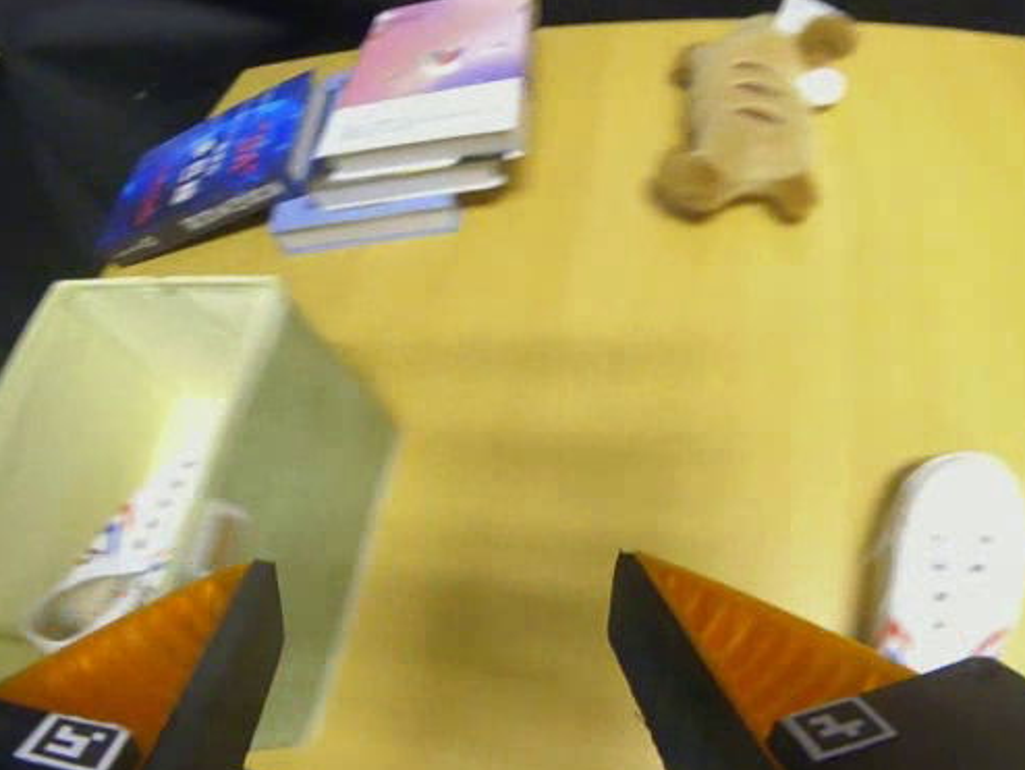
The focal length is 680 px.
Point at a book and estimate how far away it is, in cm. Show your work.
Pixel: (310, 227)
Endpoints: (270, 224), (457, 224)
Size in the image = 457 − 270 = 187 px
Real size ≈ 16.2 cm
Distance from the camera = focal length × real size / size in the image = 680 × 16.2 / 187 = 58.9 cm
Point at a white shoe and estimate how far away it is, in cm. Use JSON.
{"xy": [955, 538], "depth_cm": 24.6}
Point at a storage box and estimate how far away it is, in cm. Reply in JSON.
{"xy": [144, 347], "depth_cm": 44.6}
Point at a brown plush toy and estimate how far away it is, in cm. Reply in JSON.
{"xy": [743, 160], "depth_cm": 42.2}
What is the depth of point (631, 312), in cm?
44.1
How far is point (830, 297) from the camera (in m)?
0.393
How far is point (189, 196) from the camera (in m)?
0.613
